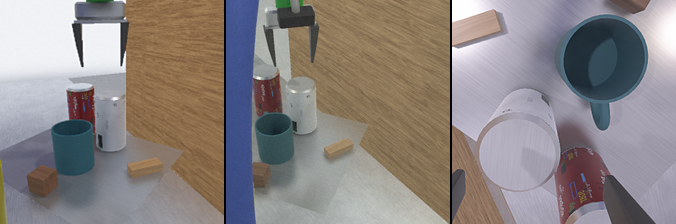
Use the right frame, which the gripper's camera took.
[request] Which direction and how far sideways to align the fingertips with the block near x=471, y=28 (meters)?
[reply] left 0.073m
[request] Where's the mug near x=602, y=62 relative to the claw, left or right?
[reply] right
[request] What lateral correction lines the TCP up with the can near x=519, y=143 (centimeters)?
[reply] left 1.3cm
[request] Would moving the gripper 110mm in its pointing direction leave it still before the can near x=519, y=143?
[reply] no
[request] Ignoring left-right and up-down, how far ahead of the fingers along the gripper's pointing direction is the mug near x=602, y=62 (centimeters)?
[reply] 18.0cm
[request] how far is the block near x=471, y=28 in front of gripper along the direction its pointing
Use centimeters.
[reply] 17.0cm
